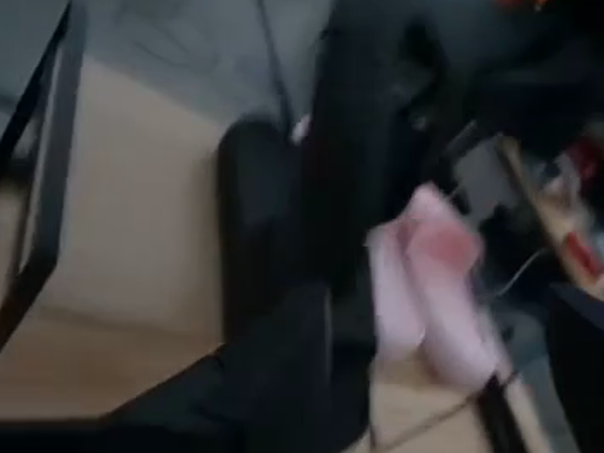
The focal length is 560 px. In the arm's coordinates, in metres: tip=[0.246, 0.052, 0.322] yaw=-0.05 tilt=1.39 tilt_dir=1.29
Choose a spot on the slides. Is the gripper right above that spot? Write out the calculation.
Slides: pixel (419, 288)
Spot straight below the gripper: below the picture
Error right in the picture ≈ 0.206 m
Error up in the picture ≈ 0.272 m
Picture right, in the arm's axes = (cos(yaw), sin(yaw)) = (cos(-0.05), sin(-0.05)) = (0.999, -0.050)
Picture up, in the arm's axes = (-sin(yaw), cos(yaw)) = (0.050, 0.999)
Move = error right × picture right + error up × picture up = 0.206 × (0.999, -0.050) + 0.272 × (0.050, 0.999) = (0.219, 0.261) m
Goal = tip + move = (0.246, 0.052) + (0.219, 0.261) = (0.465, 0.313) m
Length of the move = √(0.219² + 0.261²) = 0.341 m
Lined up (within 0.02 m)? 0.341 ≥ 0.02, so no
